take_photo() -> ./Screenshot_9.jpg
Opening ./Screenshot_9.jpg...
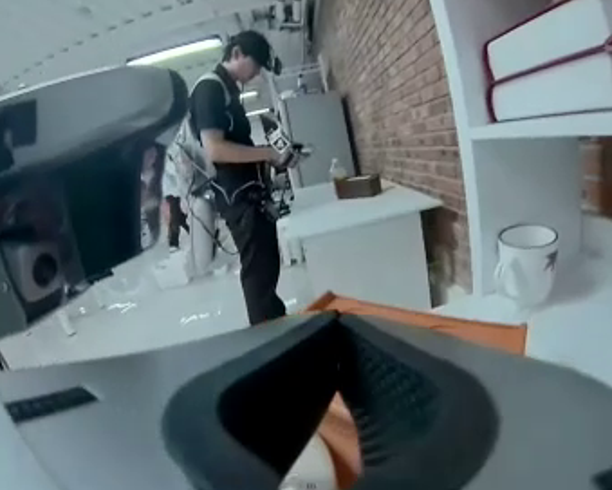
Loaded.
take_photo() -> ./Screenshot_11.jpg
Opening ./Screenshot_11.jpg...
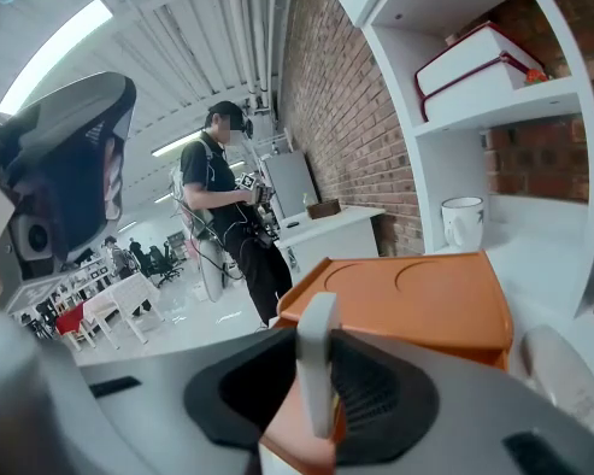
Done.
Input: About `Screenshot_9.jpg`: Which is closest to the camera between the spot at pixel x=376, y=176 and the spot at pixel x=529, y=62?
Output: spot at pixel x=529, y=62
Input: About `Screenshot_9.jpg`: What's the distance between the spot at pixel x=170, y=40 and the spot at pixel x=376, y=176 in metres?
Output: 3.08
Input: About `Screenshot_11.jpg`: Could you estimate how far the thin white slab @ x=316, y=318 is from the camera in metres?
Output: 0.10
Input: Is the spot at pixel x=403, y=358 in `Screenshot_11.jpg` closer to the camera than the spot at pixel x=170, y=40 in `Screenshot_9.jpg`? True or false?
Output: True.
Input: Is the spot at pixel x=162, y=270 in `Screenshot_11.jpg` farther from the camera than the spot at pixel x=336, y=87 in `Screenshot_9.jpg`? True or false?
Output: True.
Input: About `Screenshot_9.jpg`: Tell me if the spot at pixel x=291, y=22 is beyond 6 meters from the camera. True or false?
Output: False.
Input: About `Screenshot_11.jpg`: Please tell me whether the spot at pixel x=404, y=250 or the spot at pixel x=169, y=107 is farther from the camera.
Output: spot at pixel x=169, y=107
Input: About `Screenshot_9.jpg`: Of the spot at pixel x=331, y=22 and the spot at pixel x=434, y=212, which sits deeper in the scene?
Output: spot at pixel x=331, y=22
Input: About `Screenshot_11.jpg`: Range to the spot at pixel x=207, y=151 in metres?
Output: 0.85
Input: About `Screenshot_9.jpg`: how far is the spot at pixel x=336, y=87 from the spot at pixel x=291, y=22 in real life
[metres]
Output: 1.02
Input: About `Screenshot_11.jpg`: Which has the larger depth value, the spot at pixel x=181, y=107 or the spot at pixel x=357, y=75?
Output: spot at pixel x=181, y=107
